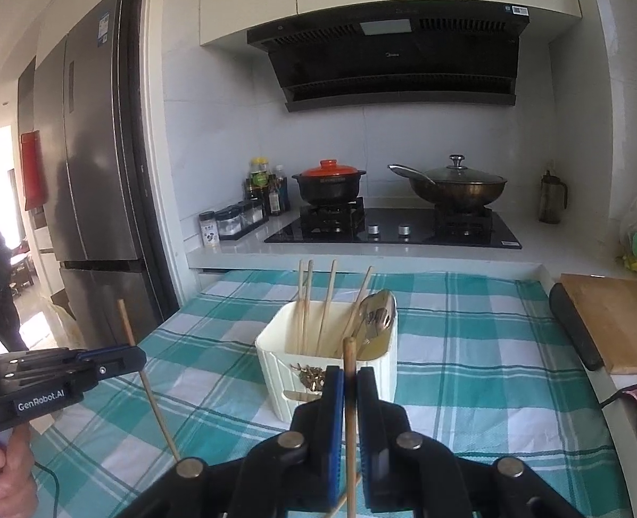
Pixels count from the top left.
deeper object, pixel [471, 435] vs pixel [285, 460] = Pixel [471, 435]
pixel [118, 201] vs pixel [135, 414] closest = Pixel [135, 414]
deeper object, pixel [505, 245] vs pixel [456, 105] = Pixel [456, 105]
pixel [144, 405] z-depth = 17.5 inches
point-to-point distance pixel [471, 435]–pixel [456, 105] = 45.9 inches
